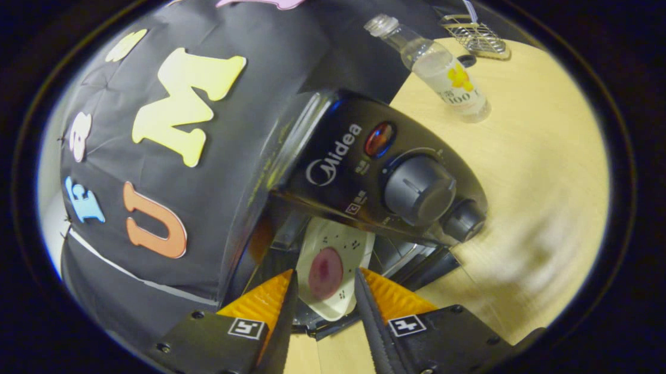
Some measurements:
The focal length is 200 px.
The distance between the camera and the point at x=196, y=163 comes out to 40.1 centimeters.
Relative to the camera, the point at x=346, y=152 sits at a depth of 7.1 centimeters.
Seen from the camera, the point at x=443, y=88 lies at a depth of 17.0 centimeters.
The actual distance between the point at x=196, y=163 and the point at x=474, y=182 is close to 54.5 centimeters.
Of the point at x=353, y=216 and the point at x=474, y=182, the one farther from the camera is the point at x=474, y=182.
The estimated depth of the point at x=256, y=318 from the camera is 6.5 centimeters.
